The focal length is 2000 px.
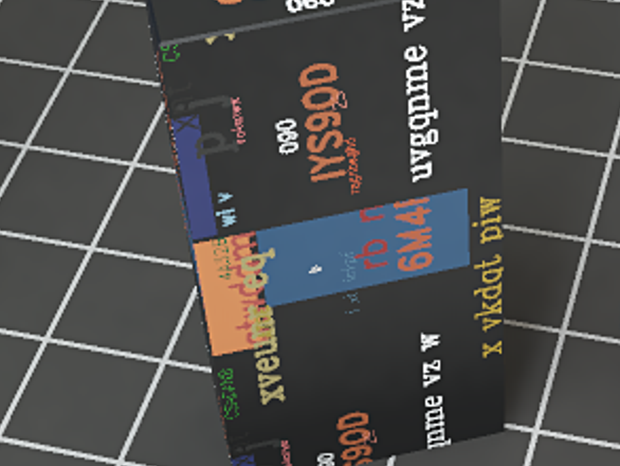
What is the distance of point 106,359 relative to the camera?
0.648 meters

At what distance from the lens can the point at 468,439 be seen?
2.014ft

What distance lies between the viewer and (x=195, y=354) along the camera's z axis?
646 mm

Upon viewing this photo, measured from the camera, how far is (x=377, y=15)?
0.482m

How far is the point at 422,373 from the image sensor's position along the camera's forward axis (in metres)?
0.586

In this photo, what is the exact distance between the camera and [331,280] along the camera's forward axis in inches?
21.56
